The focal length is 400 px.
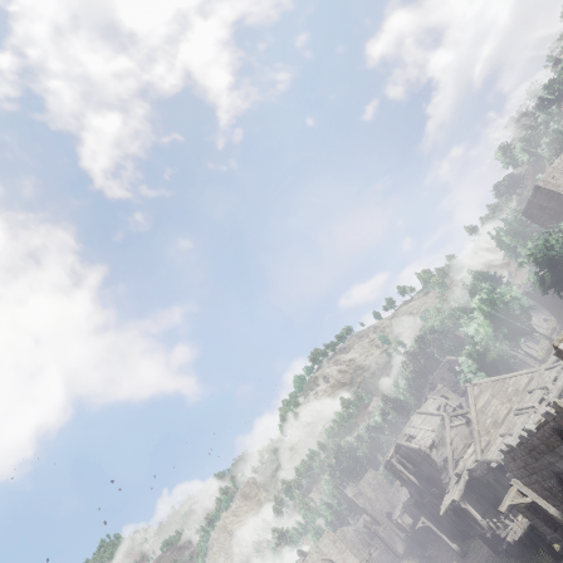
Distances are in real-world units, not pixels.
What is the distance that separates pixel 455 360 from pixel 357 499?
3742 centimetres

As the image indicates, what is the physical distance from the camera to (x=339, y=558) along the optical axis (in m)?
51.9

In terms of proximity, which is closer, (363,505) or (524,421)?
(524,421)

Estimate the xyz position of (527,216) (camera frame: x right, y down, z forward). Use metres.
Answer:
(23.62, -6.59, 41.90)

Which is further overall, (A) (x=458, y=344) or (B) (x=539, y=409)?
(A) (x=458, y=344)

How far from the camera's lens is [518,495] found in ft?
80.0

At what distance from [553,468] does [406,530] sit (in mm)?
55034

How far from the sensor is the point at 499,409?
3199 cm

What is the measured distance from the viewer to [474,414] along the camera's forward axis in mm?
31854

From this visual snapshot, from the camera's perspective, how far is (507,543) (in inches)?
1134

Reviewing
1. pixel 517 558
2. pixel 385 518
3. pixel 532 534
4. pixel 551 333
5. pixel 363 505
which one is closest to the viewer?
pixel 532 534

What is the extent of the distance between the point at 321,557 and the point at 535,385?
35.4 meters

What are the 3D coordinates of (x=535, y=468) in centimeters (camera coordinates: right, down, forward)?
(1167, 857, 2097)

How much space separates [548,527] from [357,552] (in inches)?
2325

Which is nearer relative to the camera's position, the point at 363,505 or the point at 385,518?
the point at 385,518

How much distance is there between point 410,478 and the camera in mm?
50248

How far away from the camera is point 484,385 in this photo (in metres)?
32.9

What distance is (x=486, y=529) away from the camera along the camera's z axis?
3212 centimetres

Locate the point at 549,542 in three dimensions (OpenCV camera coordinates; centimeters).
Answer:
(1627, 1591, 2818)

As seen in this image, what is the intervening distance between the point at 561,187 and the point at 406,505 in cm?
4839

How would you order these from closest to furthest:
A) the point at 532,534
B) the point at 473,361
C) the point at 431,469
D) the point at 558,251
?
the point at 532,534
the point at 558,251
the point at 473,361
the point at 431,469

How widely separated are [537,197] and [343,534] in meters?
63.2

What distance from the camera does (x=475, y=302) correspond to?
149ft
